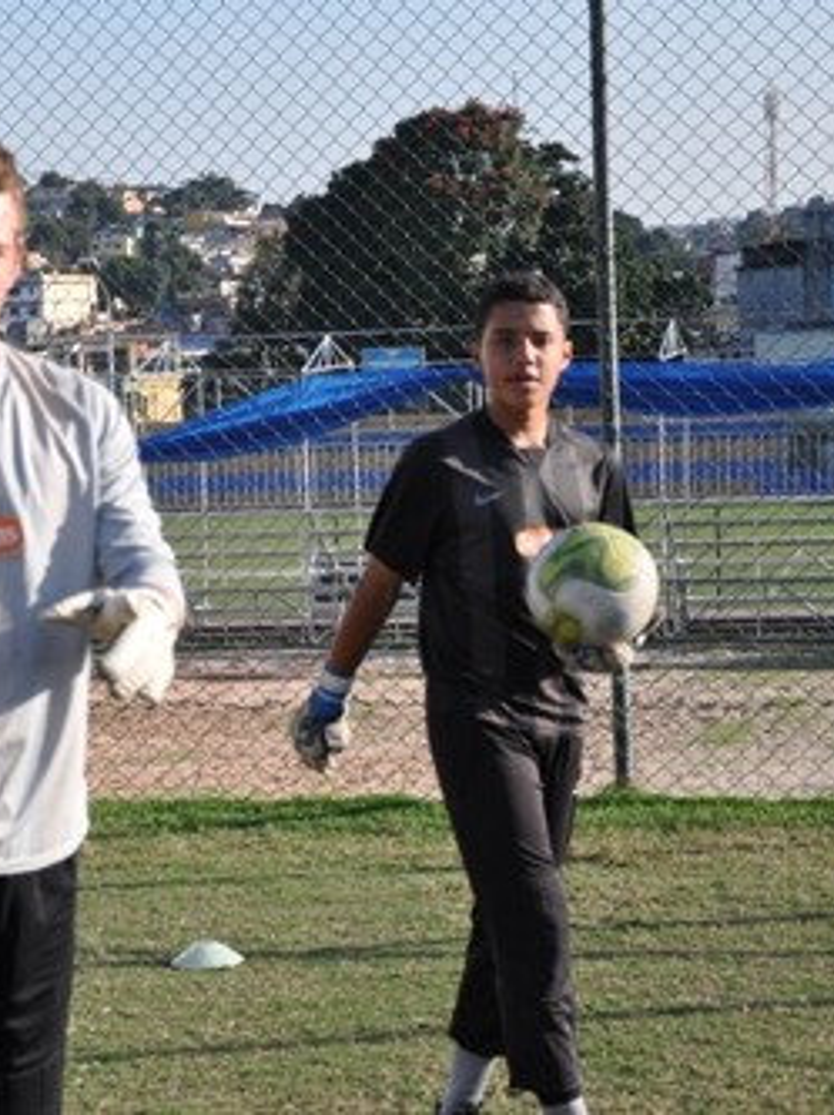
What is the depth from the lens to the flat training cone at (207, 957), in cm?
695.9
